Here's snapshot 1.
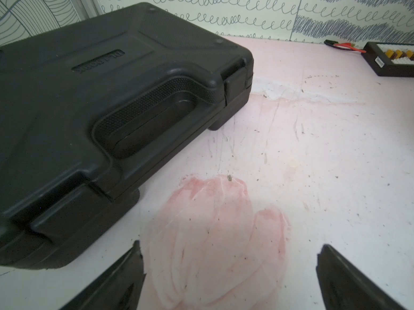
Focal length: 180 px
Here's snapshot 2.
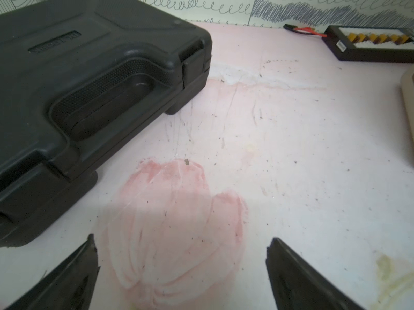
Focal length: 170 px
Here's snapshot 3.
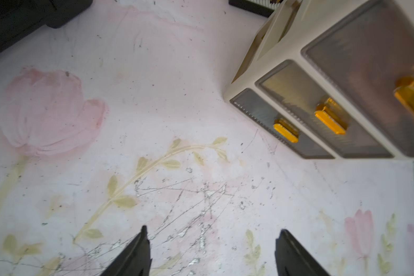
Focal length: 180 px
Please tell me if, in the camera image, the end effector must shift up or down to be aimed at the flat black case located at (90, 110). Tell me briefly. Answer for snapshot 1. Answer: Go up to aim at the flat black case located at (90, 110).
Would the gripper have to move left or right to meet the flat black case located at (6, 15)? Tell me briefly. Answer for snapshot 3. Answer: Left, no doubt.
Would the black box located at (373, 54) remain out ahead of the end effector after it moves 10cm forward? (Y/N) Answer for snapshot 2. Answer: Y.
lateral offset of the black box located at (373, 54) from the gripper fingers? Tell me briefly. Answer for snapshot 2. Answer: Roughly 28.8cm to the right.
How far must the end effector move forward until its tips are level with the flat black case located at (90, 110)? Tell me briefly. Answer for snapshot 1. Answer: Estimated 6.4cm.
